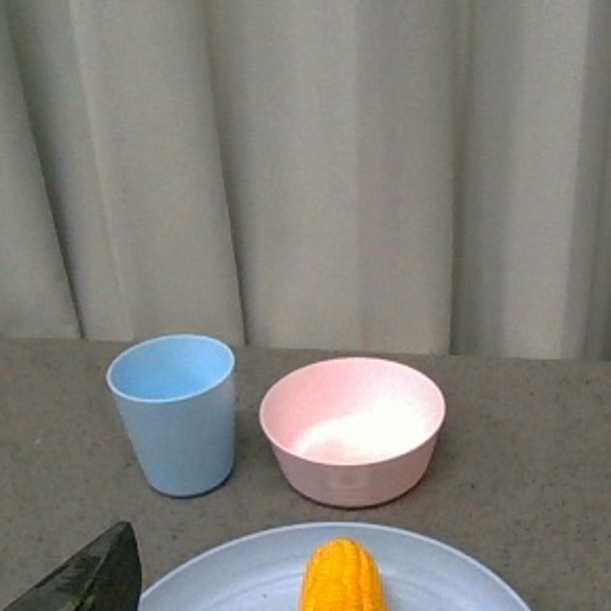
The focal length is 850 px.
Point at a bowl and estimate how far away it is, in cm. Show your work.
Pixel: (349, 423)
Edge pixels: (265, 432), (436, 432)
Span in pixels = 436 - 265 = 171 px
Physical span ≈ 11.4 cm
Distance = focal length × physical span / span in pixels = 850 × 11.4 / 171 = 56.7 cm
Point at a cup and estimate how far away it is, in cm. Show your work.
Pixel: (191, 459)
Edge pixels: (171, 337), (171, 495)
Span in pixels = 495 - 337 = 158 px
Physical span ≈ 10.5 cm
Distance = focal length × physical span / span in pixels = 850 × 10.5 / 158 = 56.5 cm
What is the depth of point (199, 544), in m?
0.51
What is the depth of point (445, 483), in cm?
55.6
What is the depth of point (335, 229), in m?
0.65
